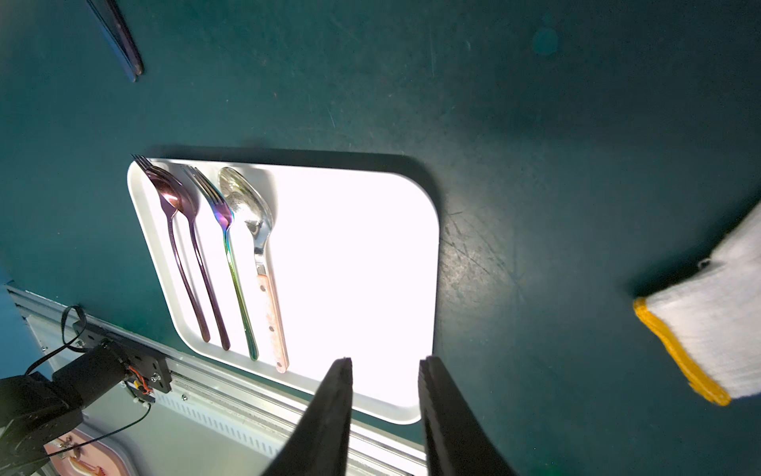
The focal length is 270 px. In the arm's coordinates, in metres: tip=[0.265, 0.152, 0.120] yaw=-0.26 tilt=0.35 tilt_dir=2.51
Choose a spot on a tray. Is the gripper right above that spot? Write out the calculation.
Tray: pixel (352, 243)
Where the gripper would land: (434, 258)
Offset right in the picture ~ -0.065 m
Offset up in the picture ~ 0.000 m
Picture right, in the arm's axes = (cos(yaw), sin(yaw)) = (cos(-0.26), sin(-0.26)) = (0.966, -0.257)
Picture up, in the arm's axes = (-sin(yaw), cos(yaw)) = (0.257, 0.966)
Move = offset right * picture right + offset up * picture up = -0.065 * (0.966, -0.257) + 0.000 * (0.257, 0.966) = (-0.063, 0.017) m
Target = tip + move = (0.265, 0.152) + (-0.063, 0.017) = (0.202, 0.169) m
Length of the move = sqrt((-0.063)**2 + 0.017**2) = 0.065 m
Lined up (within 0.02 m)? 0.065 >= 0.02, so no
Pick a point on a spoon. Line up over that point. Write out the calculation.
Spoon: pixel (247, 204)
Where the gripper would land: (434, 258)
Offset right in the picture ~ -0.155 m
Offset up in the picture ~ 0.025 m
Picture right, in the arm's axes = (cos(yaw), sin(yaw)) = (cos(-0.26), sin(-0.26)) = (0.966, -0.257)
Picture up, in the arm's axes = (-sin(yaw), cos(yaw)) = (0.257, 0.966)
Move = offset right * picture right + offset up * picture up = -0.155 * (0.966, -0.257) + 0.025 * (0.257, 0.966) = (-0.143, 0.064) m
Target = tip + move = (0.265, 0.152) + (-0.143, 0.064) = (0.122, 0.216) m
Length of the move = sqrt((-0.143)**2 + 0.064**2) = 0.157 m
Lined up before the move (within 0.02 m)? 0.157 >= 0.02, so no
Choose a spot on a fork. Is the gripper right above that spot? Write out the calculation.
Fork: pixel (223, 214)
Where the gripper would land: (434, 258)
Offset right in the picture ~ -0.192 m
Offset up in the picture ~ 0.011 m
Picture right, in the arm's axes = (cos(yaw), sin(yaw)) = (cos(-0.26), sin(-0.26)) = (0.966, -0.257)
Picture up, in the arm's axes = (-sin(yaw), cos(yaw)) = (0.257, 0.966)
Move = offset right * picture right + offset up * picture up = -0.192 * (0.966, -0.257) + 0.011 * (0.257, 0.966) = (-0.183, 0.060) m
Target = tip + move = (0.265, 0.152) + (-0.183, 0.060) = (0.082, 0.212) m
Length of the move = sqrt((-0.183)**2 + 0.060**2) = 0.193 m
Lined up (within 0.02 m)? 0.193 >= 0.02, so no
